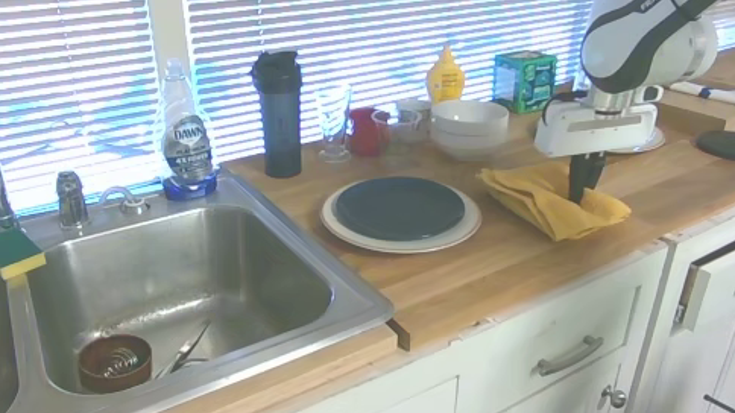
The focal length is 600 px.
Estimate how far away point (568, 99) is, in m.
0.890
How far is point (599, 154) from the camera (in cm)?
94.4
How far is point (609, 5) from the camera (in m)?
0.831
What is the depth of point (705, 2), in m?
0.652
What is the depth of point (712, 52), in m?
0.766
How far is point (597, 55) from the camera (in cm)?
75.2
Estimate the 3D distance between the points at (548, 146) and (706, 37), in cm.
23.7
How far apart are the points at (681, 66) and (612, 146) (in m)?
0.201
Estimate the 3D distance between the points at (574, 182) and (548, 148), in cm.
11.3
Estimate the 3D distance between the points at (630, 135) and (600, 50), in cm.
25.2
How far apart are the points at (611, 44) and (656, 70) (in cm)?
6.7
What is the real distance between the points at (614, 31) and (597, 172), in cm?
29.2
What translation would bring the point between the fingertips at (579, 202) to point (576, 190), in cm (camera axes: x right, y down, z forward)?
-1.2, -2.0, -1.6
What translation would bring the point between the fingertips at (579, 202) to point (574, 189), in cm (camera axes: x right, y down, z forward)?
-1.3, -2.2, -1.3
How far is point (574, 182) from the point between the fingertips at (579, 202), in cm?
4.0
